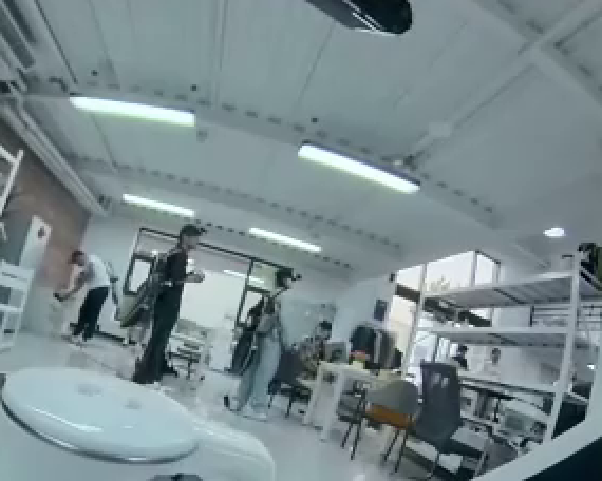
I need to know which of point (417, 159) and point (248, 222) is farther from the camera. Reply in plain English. Measured from the camera, the farther of point (417, 159) and point (248, 222) is point (248, 222).
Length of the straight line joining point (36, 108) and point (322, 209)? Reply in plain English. The real-world distance between point (36, 108) and point (322, 209) is approximately 4.24 meters.
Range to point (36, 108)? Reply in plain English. Point (36, 108) is at a depth of 3.14 meters.
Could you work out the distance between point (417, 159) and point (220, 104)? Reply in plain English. Going straight from point (417, 159) to point (220, 104) covers 2.06 meters.
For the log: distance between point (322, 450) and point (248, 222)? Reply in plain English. The estimated distance from point (248, 222) to point (322, 450) is 3.68 meters.
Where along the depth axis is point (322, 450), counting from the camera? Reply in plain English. The distance from the camera to point (322, 450) comes out to 2.63 meters.
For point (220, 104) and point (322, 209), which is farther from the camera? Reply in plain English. Comparing point (220, 104) with point (322, 209), the object at greater depth is point (322, 209).
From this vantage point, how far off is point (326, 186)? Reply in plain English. The estimated depth of point (326, 186) from the camera is 4.48 meters.
